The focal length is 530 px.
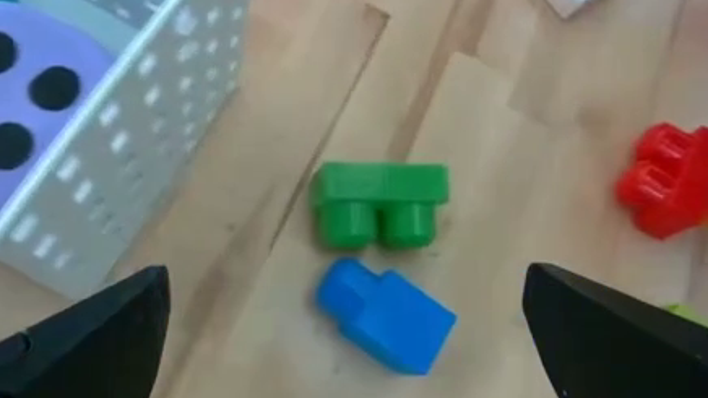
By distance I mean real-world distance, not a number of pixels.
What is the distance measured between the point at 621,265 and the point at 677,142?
0.258 feet

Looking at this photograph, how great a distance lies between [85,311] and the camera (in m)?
0.079

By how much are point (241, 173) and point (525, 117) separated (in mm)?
176

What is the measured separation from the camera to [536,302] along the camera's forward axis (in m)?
0.106

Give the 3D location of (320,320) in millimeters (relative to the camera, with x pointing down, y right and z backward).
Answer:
(59, -17, -257)

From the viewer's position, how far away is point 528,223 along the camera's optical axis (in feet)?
1.004

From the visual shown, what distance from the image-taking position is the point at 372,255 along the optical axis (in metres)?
0.275

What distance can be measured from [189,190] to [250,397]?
0.340 ft

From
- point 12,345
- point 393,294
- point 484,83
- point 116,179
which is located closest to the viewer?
point 12,345

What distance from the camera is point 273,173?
0.901 ft

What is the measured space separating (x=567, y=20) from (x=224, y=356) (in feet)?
1.002

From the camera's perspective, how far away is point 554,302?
100mm

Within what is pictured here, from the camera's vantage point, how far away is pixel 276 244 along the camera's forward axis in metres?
0.263

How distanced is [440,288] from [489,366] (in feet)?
0.148

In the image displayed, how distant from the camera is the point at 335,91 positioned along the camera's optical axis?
11.80 inches

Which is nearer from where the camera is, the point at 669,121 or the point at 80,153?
the point at 80,153

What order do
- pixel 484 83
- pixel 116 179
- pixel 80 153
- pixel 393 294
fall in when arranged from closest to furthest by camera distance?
pixel 80 153, pixel 116 179, pixel 393 294, pixel 484 83

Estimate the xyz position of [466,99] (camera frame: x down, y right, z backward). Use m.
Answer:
(-0.059, 0.066, -0.322)

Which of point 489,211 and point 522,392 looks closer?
point 522,392

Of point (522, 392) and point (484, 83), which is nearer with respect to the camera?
point (522, 392)

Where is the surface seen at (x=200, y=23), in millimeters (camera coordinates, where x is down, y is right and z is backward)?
(-62, -54, -180)

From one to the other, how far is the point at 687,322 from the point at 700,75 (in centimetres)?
36.5

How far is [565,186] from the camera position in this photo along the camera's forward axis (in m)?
0.320
